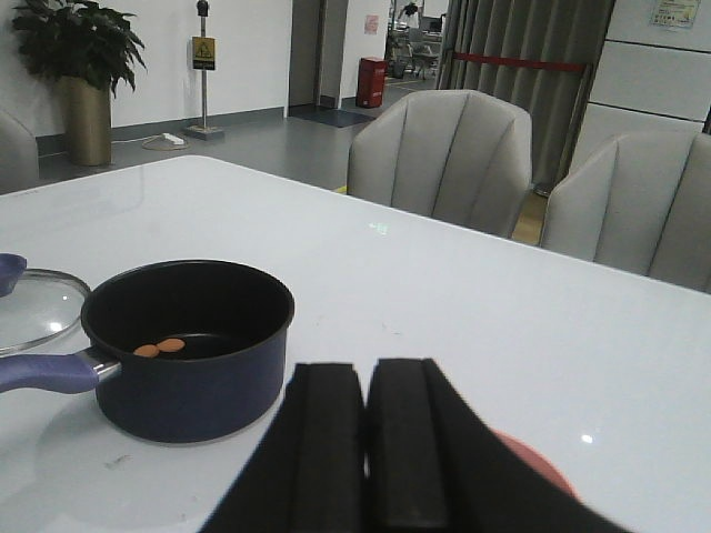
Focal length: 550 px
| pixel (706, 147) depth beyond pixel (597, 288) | 39.8 cm. |
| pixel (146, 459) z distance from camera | 41.7 cm. |
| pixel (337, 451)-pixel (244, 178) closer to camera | Pixel (337, 451). |
